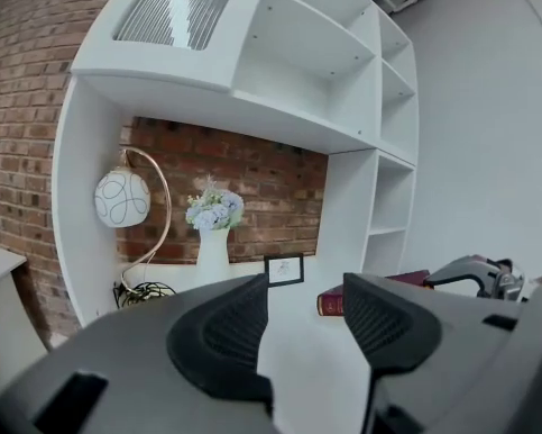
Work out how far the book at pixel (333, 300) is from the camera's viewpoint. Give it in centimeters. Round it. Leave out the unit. 25
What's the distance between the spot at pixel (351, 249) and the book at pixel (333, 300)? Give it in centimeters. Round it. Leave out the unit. 30
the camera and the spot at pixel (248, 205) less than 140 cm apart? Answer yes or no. yes
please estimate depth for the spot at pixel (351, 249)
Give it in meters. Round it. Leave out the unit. 0.50
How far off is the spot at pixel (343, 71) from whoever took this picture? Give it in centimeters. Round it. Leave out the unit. 45
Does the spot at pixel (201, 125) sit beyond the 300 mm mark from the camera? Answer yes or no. yes
